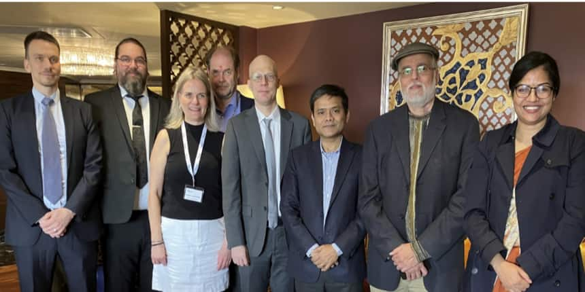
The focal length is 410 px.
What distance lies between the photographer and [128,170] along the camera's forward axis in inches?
93.0

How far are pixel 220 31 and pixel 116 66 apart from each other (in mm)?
2607

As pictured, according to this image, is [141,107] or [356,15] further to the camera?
[356,15]

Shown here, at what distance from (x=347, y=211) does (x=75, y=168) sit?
151 cm

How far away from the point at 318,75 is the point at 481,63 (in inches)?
70.8

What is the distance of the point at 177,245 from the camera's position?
211 cm

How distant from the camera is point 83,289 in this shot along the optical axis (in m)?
2.29

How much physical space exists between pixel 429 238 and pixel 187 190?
120cm

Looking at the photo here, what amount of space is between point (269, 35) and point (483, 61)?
103 inches

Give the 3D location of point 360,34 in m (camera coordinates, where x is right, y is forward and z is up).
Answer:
(0.75, 4.51, 1.24)

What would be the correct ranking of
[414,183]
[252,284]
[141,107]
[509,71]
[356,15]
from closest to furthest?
[414,183]
[252,284]
[141,107]
[509,71]
[356,15]

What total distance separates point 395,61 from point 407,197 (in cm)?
63

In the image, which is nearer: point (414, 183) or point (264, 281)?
point (414, 183)

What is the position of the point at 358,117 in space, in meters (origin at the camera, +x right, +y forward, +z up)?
(0.75, 4.59, 0.33)

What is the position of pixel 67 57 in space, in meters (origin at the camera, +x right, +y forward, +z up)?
(-3.41, 6.13, 1.34)

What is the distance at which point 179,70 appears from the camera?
4801 millimetres

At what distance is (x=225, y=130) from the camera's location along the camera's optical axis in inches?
88.9

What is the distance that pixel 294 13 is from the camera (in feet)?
14.7

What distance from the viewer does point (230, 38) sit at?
502 centimetres

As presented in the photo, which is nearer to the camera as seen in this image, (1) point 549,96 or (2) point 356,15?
(1) point 549,96

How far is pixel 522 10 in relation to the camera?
3.51 m

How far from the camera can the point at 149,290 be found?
2463 millimetres

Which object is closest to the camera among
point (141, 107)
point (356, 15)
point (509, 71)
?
point (141, 107)
